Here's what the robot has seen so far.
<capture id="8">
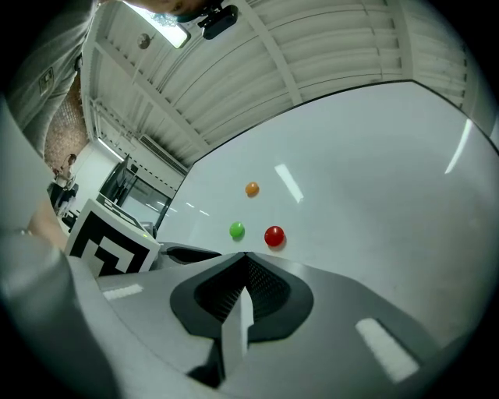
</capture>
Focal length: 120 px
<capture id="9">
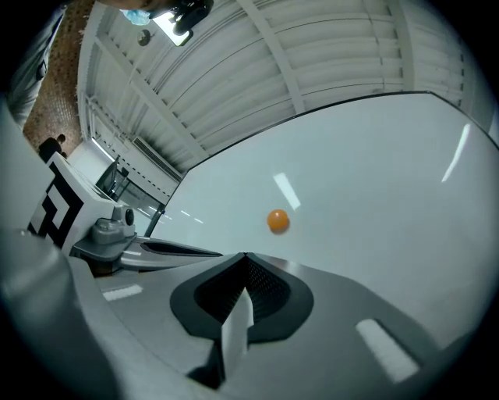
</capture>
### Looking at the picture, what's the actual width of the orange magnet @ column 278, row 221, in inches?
1.2

